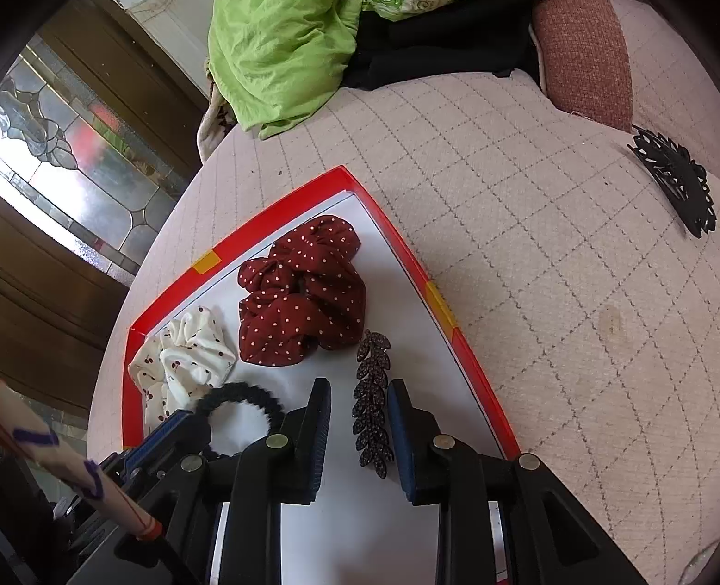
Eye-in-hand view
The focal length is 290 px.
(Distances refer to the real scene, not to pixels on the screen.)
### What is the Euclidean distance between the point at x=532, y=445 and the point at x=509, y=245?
11.0cm

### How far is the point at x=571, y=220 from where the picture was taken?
14.1cm

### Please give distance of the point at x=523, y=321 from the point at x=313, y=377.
11.4cm

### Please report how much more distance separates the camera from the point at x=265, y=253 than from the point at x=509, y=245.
5.9cm

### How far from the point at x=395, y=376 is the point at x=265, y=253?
13.7cm

